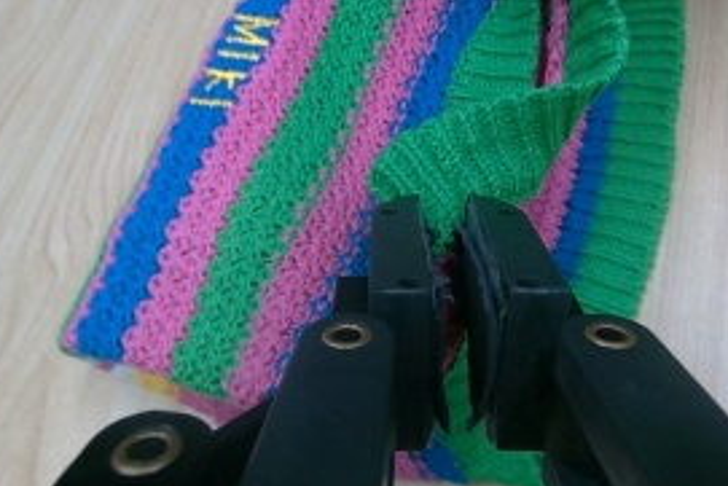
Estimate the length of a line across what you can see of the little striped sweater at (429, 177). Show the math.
Real span ≈ 12.8 cm
Edge pixels: (143, 177), (670, 177)
Span in the image = 670 − 143 = 527 px
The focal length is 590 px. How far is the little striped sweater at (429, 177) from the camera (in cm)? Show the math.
Distance = focal length × real span / span in the image = 590 × 12.8 / 527 = 14.3 cm
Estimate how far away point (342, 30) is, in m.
0.159
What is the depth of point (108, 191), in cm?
19.0
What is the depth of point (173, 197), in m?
0.131
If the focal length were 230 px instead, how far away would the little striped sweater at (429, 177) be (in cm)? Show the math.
Distance = focal length × real span / span in the image = 230 × 12.8 / 527 = 5.6 cm
